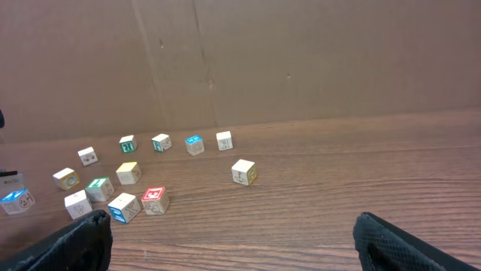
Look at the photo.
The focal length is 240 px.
Operator: Which side of the green-bordered white cube seen at (99, 189) do I nudge, right or left, so it ends up closer to the middle of the image?
Robot: left
Operator: Which side edge, left or right, could the red-faced cube seen at (155, 198) reach only after the longer sideways trip?
Robot: right
